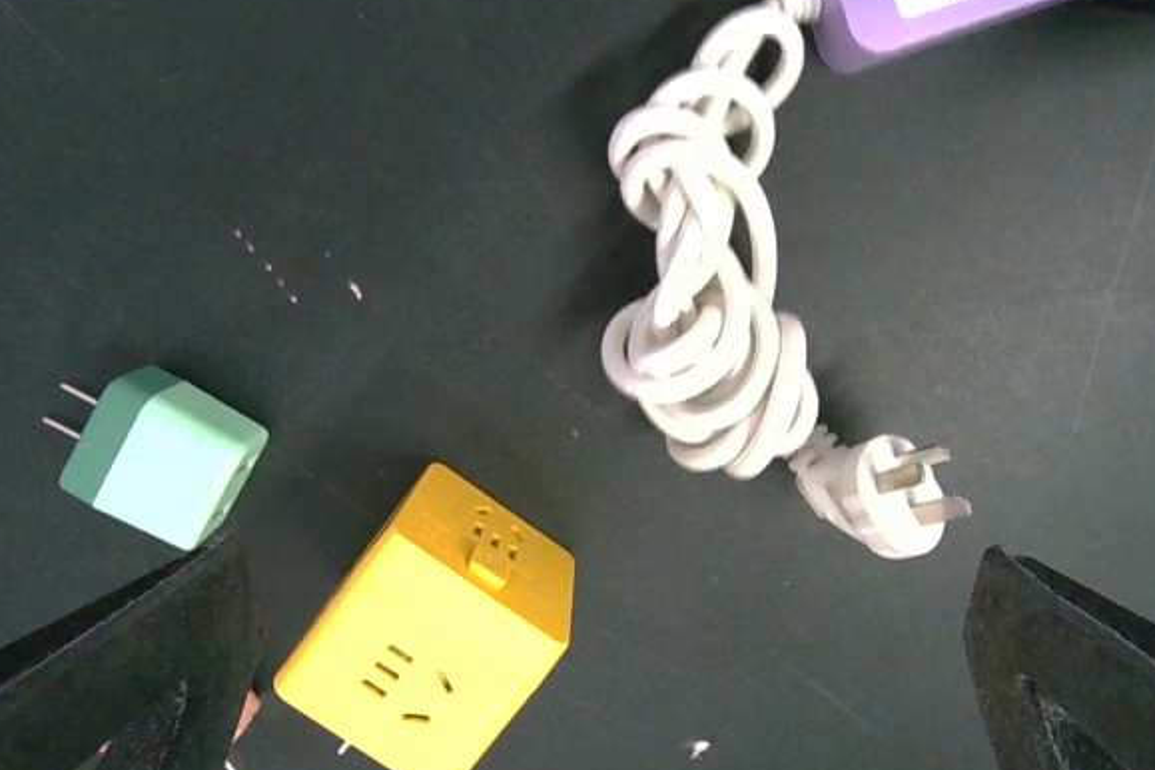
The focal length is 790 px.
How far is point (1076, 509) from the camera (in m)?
0.267
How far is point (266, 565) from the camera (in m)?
0.267
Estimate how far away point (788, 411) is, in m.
0.217
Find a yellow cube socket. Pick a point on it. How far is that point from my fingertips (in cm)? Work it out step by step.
Where the fingertips would meet: pixel (613, 597), depth ≈ 9.6 cm
Yellow cube socket: pixel (443, 629), depth ≈ 20.7 cm
Ahead = object depth - fingertip depth = 20.7 - 9.6 = 11.1 cm
Right of the fingertips ≈ -4.4 cm
Down from the fingertips ≈ 4.7 cm
Distance = √(ahead² + right² + down²) = √(11.1² + (-4.4)² + 4.7²) = 12.8 cm
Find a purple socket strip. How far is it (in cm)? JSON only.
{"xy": [892, 2], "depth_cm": 21.3}
